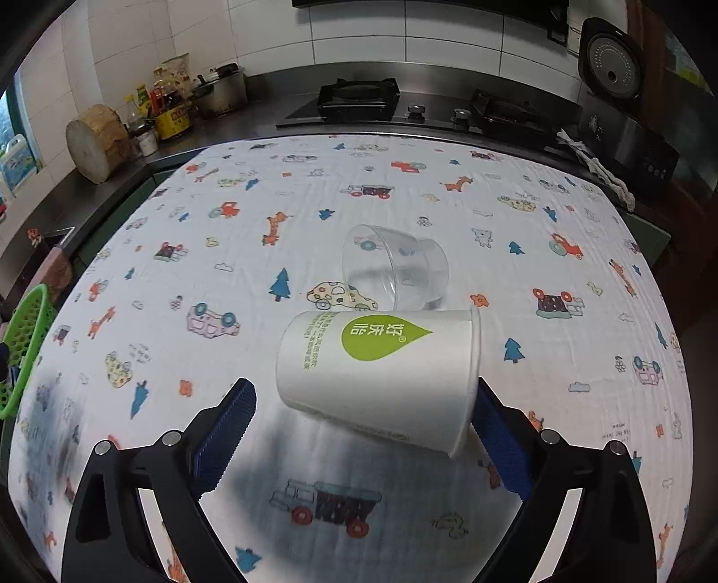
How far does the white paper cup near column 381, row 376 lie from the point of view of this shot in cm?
Somewhere near 10.1 cm.

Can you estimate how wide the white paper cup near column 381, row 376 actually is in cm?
Something like 5.2 cm.

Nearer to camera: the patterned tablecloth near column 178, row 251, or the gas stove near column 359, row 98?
Looks like the patterned tablecloth.

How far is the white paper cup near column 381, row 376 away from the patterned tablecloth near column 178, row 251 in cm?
26.6 cm

